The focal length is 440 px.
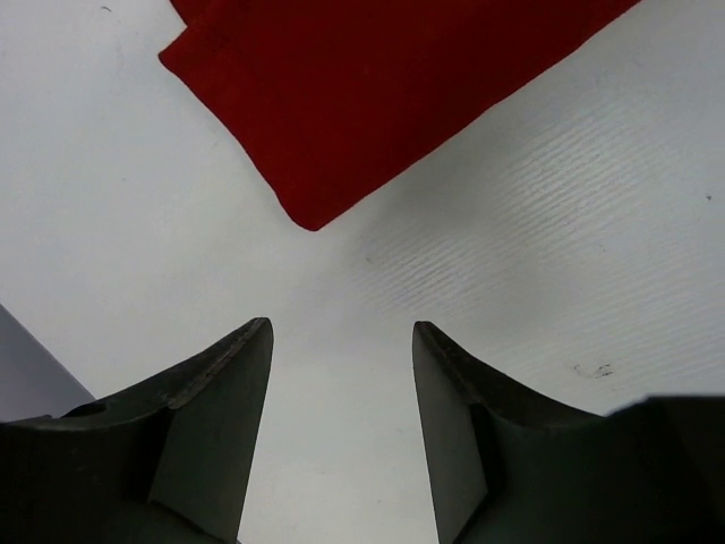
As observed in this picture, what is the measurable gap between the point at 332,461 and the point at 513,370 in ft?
0.418

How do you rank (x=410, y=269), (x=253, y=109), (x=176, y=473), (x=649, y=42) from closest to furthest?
(x=176, y=473), (x=649, y=42), (x=253, y=109), (x=410, y=269)

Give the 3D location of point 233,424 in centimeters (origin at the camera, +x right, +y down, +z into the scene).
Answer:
(-3.1, 3.6, 10.9)

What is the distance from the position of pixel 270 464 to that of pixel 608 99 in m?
0.268

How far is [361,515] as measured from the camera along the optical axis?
28.6cm

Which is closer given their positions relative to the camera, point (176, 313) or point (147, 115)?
point (147, 115)

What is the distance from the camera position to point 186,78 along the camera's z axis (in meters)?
0.176

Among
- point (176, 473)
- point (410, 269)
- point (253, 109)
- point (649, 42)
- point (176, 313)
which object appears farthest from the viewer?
point (176, 313)

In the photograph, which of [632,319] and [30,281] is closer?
[632,319]

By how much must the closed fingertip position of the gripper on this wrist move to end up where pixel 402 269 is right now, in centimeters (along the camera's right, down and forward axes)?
(2.6, -2.2, 5.5)

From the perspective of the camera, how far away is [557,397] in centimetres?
21.4

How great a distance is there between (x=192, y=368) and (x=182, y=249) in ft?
0.473

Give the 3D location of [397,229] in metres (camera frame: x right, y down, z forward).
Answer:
(0.017, -0.022, 0.197)

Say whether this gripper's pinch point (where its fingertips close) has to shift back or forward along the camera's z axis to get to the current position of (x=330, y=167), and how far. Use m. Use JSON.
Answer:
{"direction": "forward", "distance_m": 0.035}

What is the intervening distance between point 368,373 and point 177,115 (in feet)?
0.510

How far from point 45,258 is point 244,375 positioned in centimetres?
20.7

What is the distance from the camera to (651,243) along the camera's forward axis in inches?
6.85

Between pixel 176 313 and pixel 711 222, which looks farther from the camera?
pixel 176 313

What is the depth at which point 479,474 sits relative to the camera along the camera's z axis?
0.248 feet

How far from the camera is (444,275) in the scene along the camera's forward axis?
0.201 m

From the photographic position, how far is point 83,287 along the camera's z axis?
25.7cm

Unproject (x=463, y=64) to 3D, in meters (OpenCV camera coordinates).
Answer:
(0.038, -0.077, 0.157)

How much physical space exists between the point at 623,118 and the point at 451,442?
0.135 m

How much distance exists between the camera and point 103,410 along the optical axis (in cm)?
7.3

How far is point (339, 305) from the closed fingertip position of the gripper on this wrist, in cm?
7.2

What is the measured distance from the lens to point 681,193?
164 millimetres

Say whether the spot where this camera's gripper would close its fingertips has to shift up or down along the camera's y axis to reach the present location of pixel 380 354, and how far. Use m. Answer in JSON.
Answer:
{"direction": "down", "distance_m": 0.022}
